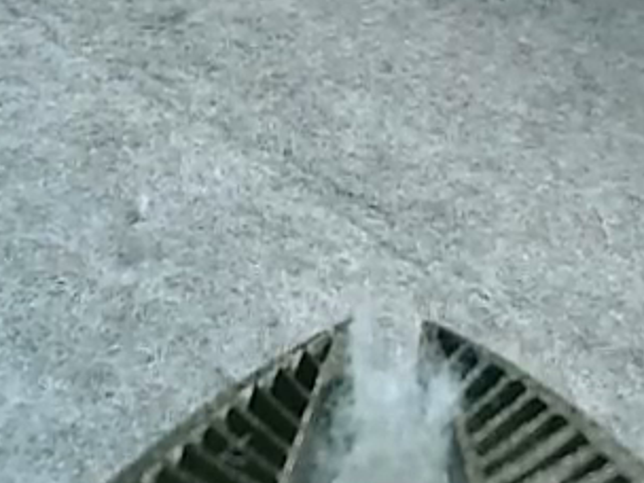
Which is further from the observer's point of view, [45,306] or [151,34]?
[151,34]

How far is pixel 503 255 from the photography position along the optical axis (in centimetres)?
24.7

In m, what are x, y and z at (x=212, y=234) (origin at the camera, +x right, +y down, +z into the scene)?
(-0.027, -0.002, 0.243)

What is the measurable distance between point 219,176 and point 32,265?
5.1 centimetres

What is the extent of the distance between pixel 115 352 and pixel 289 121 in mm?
85

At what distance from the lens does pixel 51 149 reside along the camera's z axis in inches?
10.07

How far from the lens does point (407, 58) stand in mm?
291

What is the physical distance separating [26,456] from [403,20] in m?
0.17

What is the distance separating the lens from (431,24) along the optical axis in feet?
0.99

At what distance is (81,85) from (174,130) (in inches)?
1.19

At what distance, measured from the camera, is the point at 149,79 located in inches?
10.83

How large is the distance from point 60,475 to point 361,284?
8.0cm

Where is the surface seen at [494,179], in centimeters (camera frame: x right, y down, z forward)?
(4.8, -1.7, 26.3)

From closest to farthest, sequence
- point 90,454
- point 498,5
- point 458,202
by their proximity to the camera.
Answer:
point 90,454
point 458,202
point 498,5

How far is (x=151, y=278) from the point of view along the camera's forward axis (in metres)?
0.23

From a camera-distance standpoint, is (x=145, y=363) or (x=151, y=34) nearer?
(x=145, y=363)

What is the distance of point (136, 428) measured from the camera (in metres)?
0.21

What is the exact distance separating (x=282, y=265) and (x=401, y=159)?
50mm

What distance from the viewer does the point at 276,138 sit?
265 mm

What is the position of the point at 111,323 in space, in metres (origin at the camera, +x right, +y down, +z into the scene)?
(-0.048, 0.018, 0.225)

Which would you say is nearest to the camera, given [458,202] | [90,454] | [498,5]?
[90,454]

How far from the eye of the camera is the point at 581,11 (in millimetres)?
315

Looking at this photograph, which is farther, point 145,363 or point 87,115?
point 87,115
